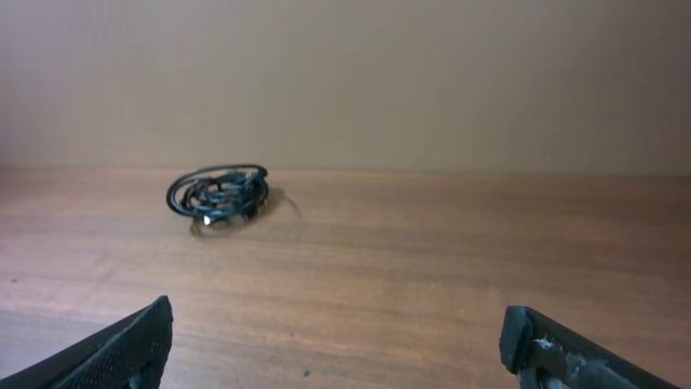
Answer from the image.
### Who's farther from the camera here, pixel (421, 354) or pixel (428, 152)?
pixel (428, 152)

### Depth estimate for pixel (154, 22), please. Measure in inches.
23.1 in

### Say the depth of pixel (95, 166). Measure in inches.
29.4 in

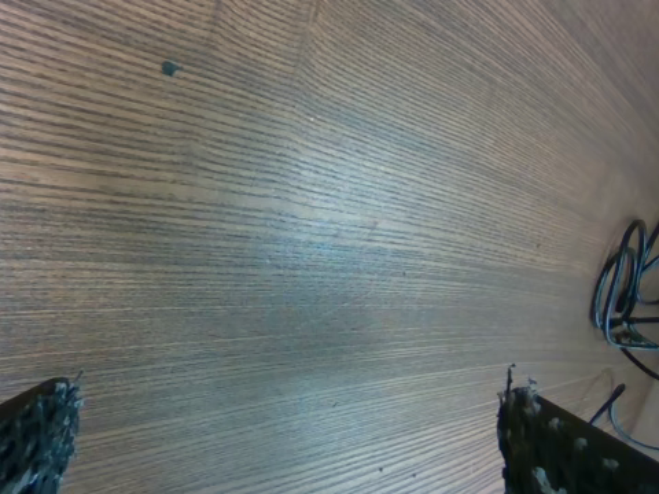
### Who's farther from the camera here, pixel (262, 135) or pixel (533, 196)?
pixel (533, 196)

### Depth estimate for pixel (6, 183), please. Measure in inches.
4.6 in

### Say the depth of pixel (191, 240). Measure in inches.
6.3 in

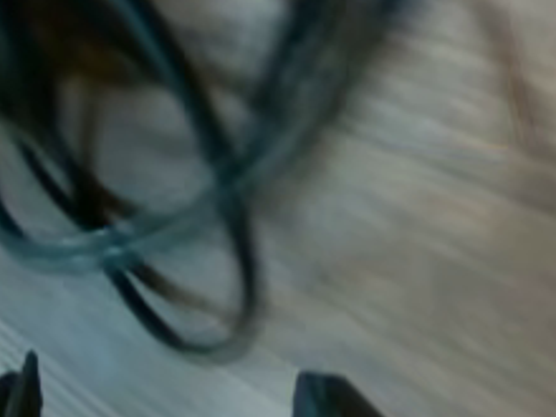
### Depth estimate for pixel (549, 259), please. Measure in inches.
7.6 in

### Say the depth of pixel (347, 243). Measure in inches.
8.5 in

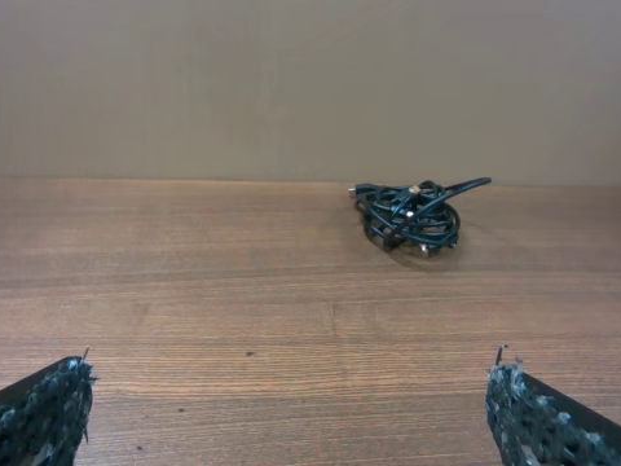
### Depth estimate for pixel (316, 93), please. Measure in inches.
22.4 in

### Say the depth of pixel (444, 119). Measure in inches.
23.9 in

